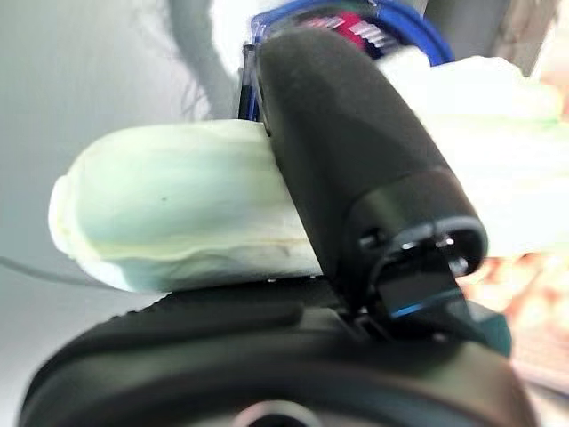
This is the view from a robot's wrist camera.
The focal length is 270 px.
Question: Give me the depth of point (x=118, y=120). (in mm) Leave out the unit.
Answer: 635

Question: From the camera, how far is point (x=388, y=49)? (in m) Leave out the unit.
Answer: 0.430

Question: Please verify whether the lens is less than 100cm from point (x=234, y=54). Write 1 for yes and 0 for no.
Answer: 1

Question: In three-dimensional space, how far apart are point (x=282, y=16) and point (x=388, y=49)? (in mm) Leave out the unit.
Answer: 201

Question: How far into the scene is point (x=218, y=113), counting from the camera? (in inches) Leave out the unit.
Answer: 26.6

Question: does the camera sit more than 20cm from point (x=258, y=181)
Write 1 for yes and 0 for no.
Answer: 0

